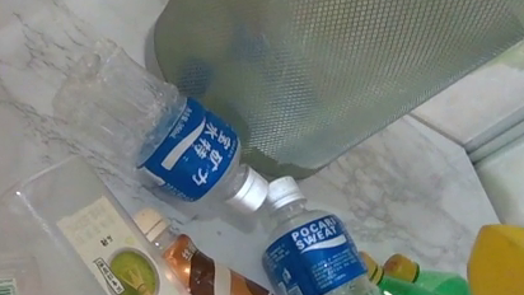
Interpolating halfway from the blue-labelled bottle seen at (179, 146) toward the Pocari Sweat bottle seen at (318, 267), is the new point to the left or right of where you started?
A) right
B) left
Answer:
A
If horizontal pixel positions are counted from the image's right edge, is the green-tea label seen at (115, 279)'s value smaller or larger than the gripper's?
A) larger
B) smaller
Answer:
A
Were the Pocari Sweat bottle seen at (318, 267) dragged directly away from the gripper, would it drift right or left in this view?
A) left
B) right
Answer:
B
